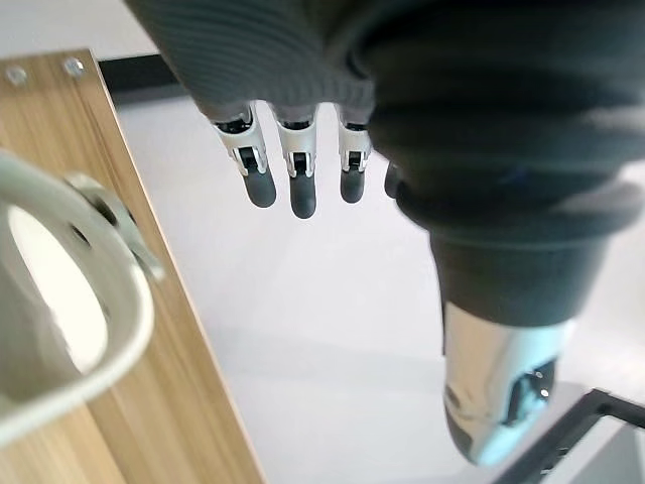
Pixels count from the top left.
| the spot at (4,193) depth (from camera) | 0.14m. |
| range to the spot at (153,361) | 0.18m. |
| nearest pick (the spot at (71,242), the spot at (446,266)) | The spot at (446,266). |
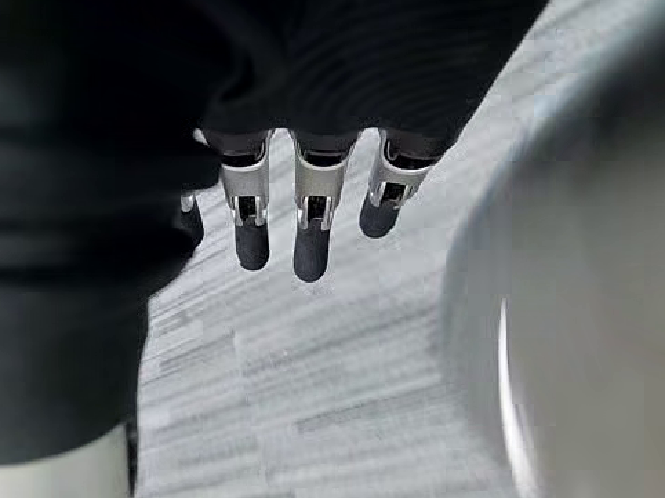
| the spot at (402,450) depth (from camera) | 0.59m. |
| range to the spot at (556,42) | 0.60m. |
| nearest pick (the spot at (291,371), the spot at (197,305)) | The spot at (291,371). |
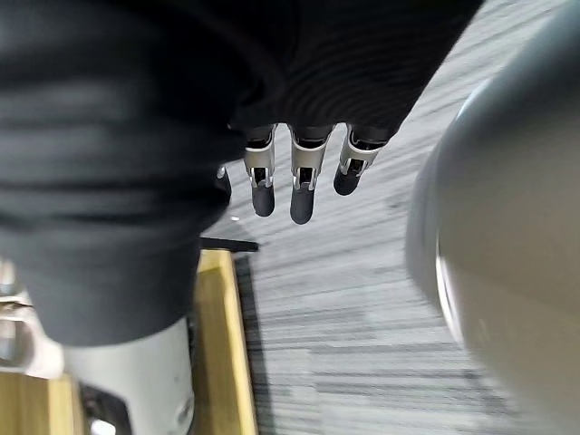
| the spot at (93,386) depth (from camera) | 0.06m. |
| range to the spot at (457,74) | 0.54m. |
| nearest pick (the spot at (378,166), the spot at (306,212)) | The spot at (306,212). |
